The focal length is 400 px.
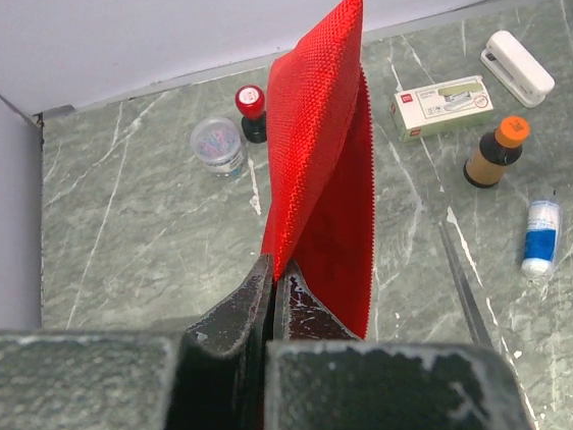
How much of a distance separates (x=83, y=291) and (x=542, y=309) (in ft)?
1.73

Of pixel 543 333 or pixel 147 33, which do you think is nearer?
pixel 543 333

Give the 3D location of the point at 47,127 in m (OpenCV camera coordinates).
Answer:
(-0.343, -0.125, 0.578)

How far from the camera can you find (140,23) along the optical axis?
1.660 feet

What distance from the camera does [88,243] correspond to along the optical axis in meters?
0.51

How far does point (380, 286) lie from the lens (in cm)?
45.0

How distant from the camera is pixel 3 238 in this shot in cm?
48.1

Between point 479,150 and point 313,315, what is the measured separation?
41.5cm

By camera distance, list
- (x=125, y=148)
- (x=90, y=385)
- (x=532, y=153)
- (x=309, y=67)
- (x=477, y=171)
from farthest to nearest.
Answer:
(x=125, y=148) → (x=532, y=153) → (x=477, y=171) → (x=309, y=67) → (x=90, y=385)

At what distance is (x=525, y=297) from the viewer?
430mm

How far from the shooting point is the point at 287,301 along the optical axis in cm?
10.1

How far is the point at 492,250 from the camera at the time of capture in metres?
0.45

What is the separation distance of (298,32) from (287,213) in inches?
20.67

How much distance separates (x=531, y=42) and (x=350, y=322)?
57.4 centimetres

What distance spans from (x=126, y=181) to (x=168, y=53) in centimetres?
19.0

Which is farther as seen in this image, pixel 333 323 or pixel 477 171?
pixel 477 171

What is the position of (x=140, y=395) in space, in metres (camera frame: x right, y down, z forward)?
(-0.012, 0.014, 0.032)

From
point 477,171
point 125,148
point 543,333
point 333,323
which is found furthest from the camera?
point 125,148

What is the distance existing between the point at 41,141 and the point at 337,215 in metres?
0.58

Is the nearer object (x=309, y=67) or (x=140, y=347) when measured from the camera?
(x=140, y=347)

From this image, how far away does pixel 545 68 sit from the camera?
0.53 meters

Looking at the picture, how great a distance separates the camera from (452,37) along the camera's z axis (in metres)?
0.57

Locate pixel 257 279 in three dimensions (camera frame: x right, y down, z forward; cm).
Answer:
(-0.8, 1.9, 11.5)
